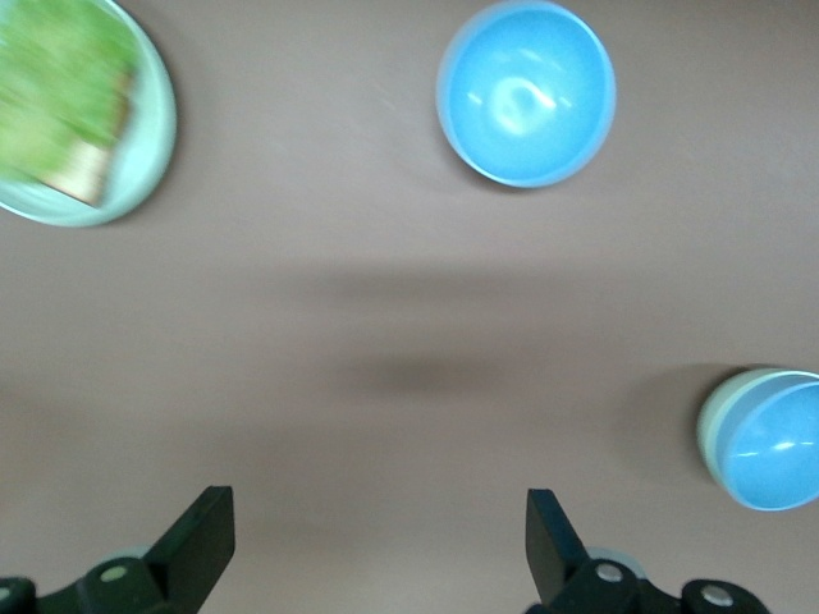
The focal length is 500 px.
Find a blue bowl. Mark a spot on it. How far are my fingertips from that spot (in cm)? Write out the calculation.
Where the fingertips would meet: at (382, 500), depth ≈ 16.4 cm
Blue bowl: at (527, 90), depth ≈ 42.0 cm
Forward = object depth − fingertip depth = 42.0 − 16.4 = 25.6 cm
Right of the fingertips ≈ 10.8 cm
Down from the fingertips ≈ -25.2 cm
Total distance = √(forward² + right² + down²) = √(25.6² + 10.8² + (-25.2)²) = 37.5 cm
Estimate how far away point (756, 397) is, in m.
0.439
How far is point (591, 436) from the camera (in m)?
0.504
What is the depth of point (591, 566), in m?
0.108
